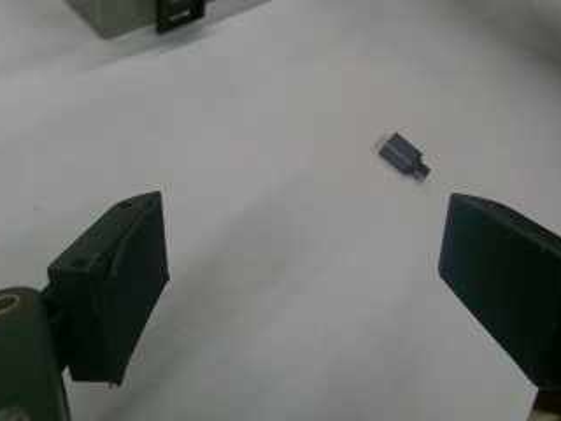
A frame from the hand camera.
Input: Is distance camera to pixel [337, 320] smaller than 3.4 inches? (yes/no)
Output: No.
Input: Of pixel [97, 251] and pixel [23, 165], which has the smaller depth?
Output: Pixel [97, 251].
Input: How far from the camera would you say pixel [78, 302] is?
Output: 2.4 inches.
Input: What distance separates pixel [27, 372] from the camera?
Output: 1.8 inches.
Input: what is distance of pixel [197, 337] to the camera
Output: 5.0 inches.
